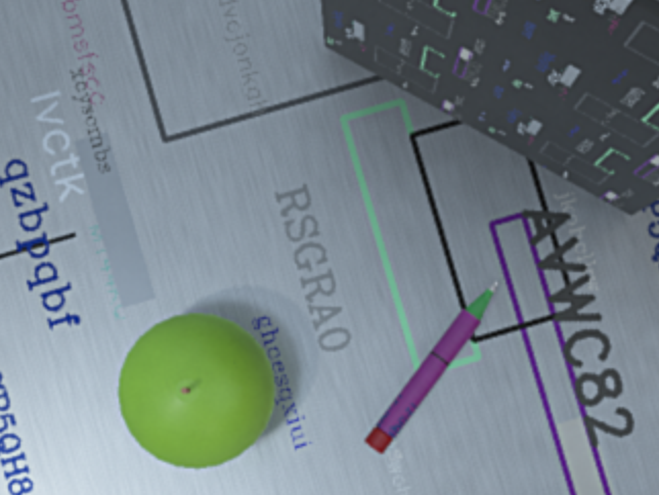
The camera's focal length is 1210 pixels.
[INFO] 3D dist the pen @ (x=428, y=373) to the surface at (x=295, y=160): 11.5 centimetres
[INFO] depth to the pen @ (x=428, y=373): 53.7 centimetres
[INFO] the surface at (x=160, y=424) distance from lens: 49.0 centimetres
